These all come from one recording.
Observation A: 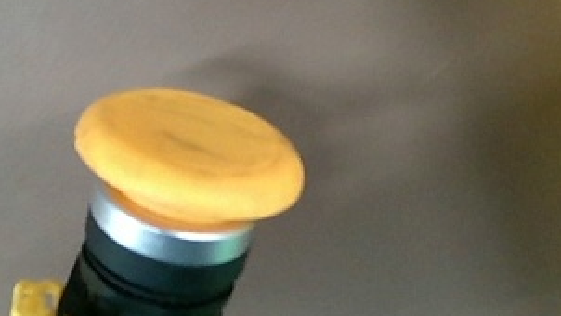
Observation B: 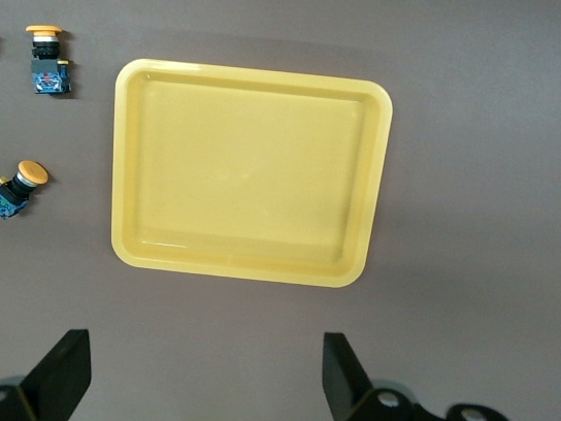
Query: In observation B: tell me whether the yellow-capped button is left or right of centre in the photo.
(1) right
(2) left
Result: (2)
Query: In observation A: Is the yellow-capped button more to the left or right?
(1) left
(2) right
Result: (1)
